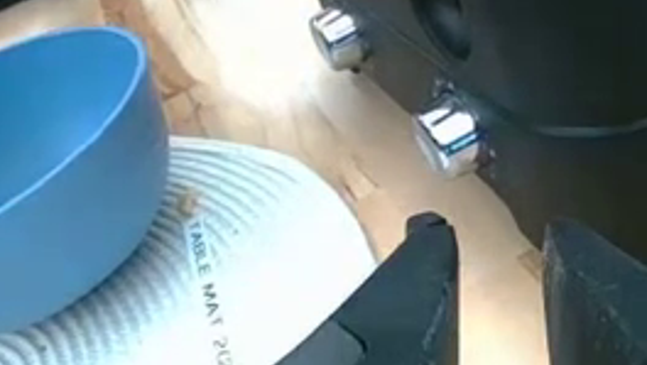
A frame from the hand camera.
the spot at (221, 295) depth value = 318 mm
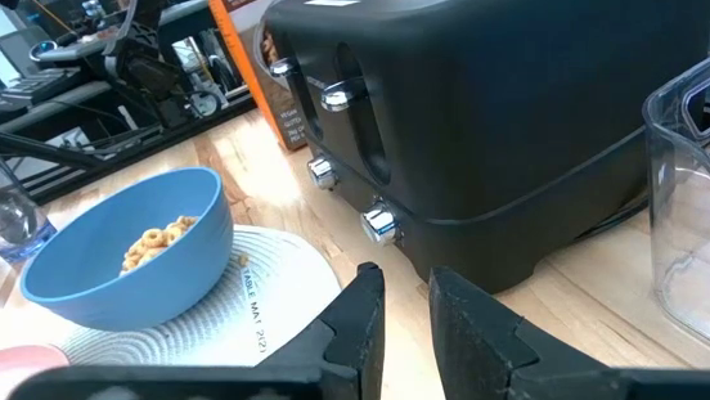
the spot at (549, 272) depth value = 257 mm
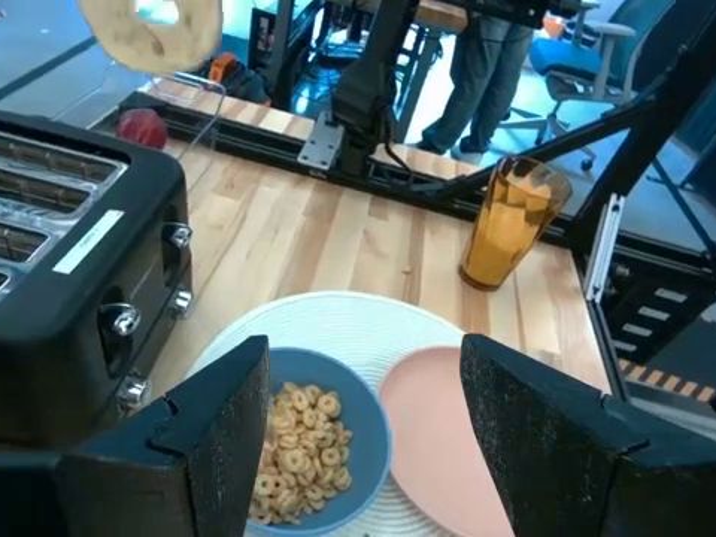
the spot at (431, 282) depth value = 638 mm
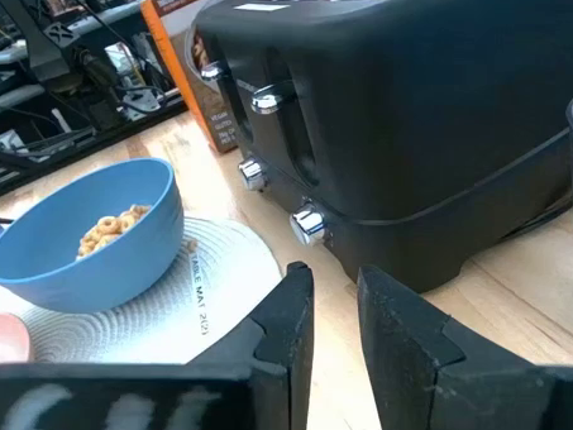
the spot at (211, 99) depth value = 495 mm
